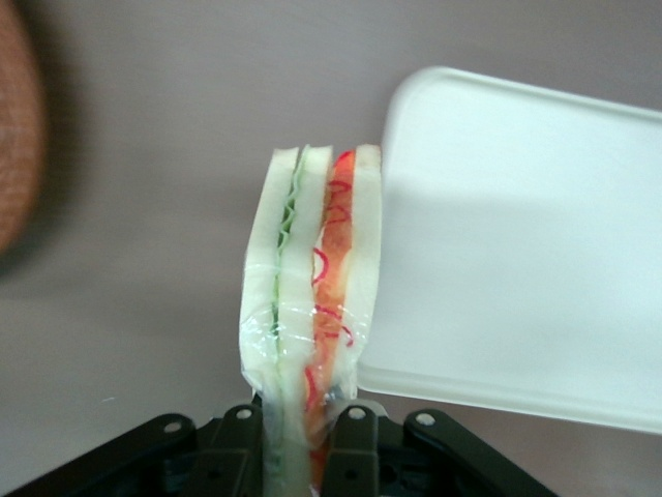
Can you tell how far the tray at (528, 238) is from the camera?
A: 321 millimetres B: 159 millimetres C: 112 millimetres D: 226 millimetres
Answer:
A
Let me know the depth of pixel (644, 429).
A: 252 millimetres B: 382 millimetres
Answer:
B
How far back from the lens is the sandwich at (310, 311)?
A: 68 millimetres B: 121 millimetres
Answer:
B
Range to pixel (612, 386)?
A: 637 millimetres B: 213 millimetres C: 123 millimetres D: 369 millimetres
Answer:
D
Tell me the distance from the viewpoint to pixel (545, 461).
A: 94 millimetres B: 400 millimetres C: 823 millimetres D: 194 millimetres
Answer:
B
